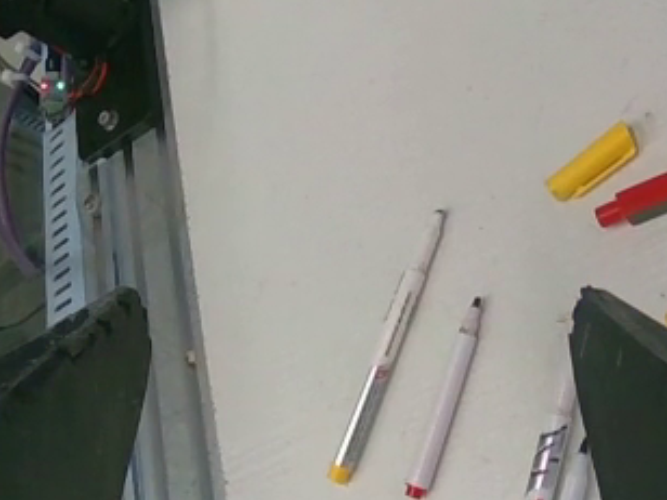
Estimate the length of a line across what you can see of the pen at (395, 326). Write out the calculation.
True size ≈ 12.9 cm
Endpoints: (338, 483), (438, 211)
Size in the image = sqrt((438 - 338)^2 + (483 - 211)^2) = 290 px
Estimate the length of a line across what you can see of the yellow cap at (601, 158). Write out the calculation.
True size ≈ 3.9 cm
Endpoints: (556, 195), (632, 134)
Size in the image = sqrt((632 - 556)^2 + (195 - 134)^2) = 97 px
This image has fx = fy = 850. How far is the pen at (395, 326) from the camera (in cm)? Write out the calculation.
Distance = focal length * true size / size in the image = 850 * 12.9 / 290 = 37.8 cm
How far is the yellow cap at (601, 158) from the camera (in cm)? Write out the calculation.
Distance = focal length * true size / size in the image = 850 * 3.9 / 97 = 34.2 cm
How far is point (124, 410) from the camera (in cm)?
13.5
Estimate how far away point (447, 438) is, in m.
0.355
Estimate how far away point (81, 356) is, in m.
0.113
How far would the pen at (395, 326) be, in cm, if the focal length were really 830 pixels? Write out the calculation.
Distance = focal length * true size / size in the image = 830 * 12.9 / 290 = 36.9 cm
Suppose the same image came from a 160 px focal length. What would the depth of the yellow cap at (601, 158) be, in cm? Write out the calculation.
Distance = focal length * true size / size in the image = 160 * 3.9 / 97 = 6.4 cm
